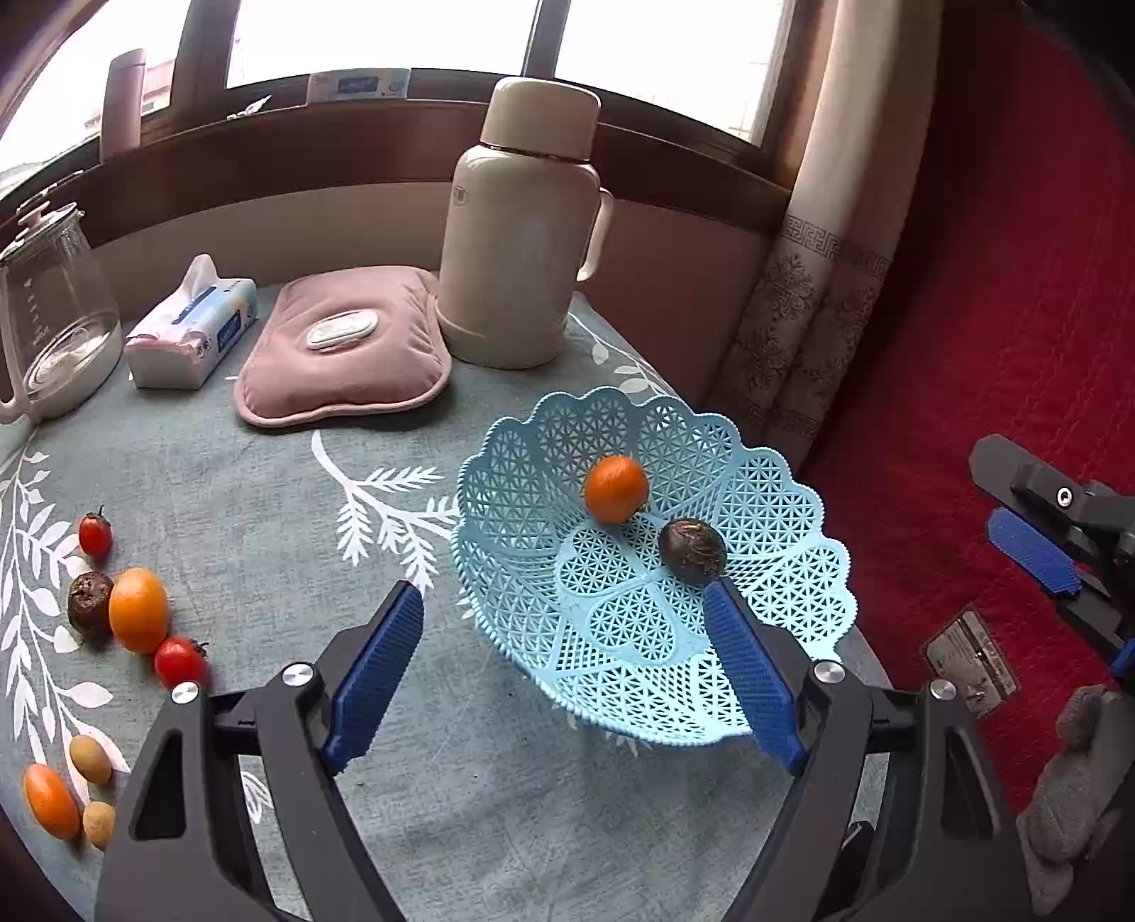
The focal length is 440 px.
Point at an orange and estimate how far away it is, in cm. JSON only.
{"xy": [616, 484], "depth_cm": 24.8}
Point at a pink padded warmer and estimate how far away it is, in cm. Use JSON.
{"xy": [399, 366], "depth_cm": 28.6}
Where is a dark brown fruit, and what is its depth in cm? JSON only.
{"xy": [691, 545], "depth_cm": 23.5}
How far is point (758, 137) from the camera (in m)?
0.66
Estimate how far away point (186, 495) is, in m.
0.20
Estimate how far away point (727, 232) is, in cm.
70.0
